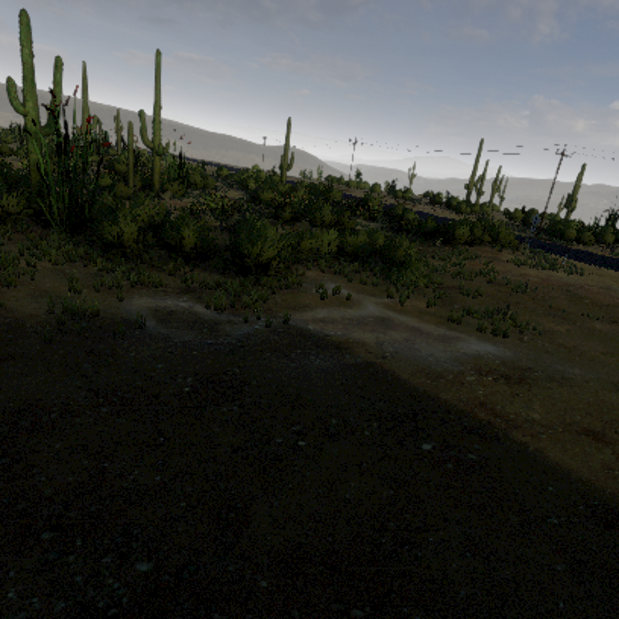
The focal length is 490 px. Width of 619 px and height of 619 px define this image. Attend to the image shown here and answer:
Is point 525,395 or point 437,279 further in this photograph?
point 437,279

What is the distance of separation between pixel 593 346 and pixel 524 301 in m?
5.37

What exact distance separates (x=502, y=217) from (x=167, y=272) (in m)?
72.9

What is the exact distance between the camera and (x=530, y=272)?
26.2 meters

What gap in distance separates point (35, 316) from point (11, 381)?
12.0ft

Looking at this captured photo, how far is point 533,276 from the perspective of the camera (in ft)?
82.5

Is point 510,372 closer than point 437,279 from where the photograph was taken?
Yes

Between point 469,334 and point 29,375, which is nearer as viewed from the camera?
point 29,375

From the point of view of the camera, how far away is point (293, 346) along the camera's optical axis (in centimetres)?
1133

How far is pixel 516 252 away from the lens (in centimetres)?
3217

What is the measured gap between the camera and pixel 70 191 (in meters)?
19.7

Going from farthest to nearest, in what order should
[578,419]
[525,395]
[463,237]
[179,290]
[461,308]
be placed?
[463,237]
[461,308]
[179,290]
[525,395]
[578,419]

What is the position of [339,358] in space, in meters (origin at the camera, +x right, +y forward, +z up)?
(0.68, 10.94, -1.13)

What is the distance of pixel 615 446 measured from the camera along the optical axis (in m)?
8.25

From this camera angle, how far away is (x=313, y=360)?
10660 mm

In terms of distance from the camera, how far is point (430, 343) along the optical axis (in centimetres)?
1295

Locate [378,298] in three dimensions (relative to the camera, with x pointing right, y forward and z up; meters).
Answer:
(2.49, 17.40, 0.38)

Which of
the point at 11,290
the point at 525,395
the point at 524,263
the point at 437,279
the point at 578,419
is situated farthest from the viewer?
the point at 524,263

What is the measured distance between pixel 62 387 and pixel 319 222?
24215mm

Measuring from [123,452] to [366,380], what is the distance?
199 inches

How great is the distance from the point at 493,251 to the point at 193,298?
23.2m

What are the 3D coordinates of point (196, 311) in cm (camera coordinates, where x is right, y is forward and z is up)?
(-299, 1319, -9)

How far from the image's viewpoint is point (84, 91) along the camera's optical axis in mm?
56686
